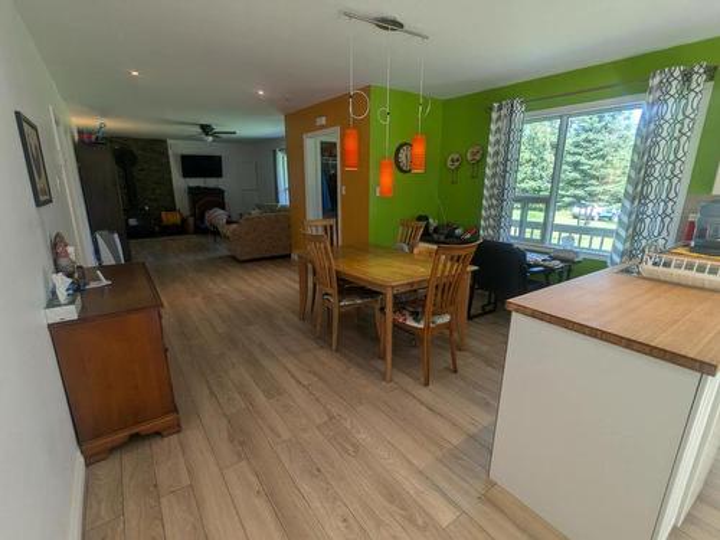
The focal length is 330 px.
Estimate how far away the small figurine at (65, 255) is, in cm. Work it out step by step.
Endpoints: (60, 232), (68, 277)
Real span ≈ 25.5 cm
Apparent span = √((68 − 60)² + (277 − 232)²) = 46 px
Distance from the camera = focal length × real span / apparent span = 330 × 25.5 / 46 = 182.9 cm
